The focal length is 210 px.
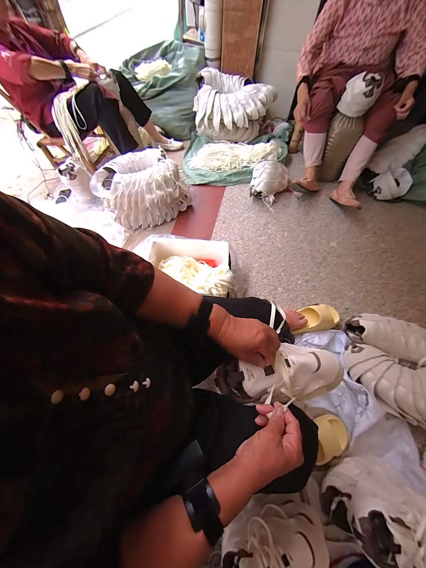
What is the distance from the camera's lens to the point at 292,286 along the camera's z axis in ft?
3.27

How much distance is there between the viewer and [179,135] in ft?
5.61

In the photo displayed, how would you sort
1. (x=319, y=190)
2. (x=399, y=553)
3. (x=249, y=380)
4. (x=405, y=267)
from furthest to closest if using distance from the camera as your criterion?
(x=319, y=190)
(x=405, y=267)
(x=399, y=553)
(x=249, y=380)

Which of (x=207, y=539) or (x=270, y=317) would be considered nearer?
(x=207, y=539)

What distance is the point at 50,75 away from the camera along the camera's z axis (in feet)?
3.67

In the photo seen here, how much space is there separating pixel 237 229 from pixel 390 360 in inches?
33.65

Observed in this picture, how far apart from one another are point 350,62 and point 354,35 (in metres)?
0.10

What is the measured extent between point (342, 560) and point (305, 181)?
144.9 cm

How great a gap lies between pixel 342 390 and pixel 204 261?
73.2 centimetres

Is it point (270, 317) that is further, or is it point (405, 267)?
point (405, 267)

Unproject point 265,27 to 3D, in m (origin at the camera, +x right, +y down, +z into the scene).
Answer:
(0.318, -1.550, 1.321)

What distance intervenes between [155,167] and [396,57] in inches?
50.04

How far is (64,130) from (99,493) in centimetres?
180.7

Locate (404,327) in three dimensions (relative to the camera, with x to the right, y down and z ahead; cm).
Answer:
(70.8, 16.2, 79.3)

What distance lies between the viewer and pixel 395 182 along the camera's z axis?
4.071 feet

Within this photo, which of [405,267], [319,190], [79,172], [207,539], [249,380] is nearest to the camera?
[207,539]

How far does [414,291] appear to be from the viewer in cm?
98.5

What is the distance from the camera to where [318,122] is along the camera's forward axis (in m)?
1.13

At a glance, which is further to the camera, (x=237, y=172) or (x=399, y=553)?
(x=237, y=172)

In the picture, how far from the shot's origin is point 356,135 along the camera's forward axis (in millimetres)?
1124

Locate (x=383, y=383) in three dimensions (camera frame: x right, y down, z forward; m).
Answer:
(0.552, 0.325, 0.692)

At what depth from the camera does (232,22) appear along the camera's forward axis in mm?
1565

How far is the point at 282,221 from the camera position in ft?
3.95
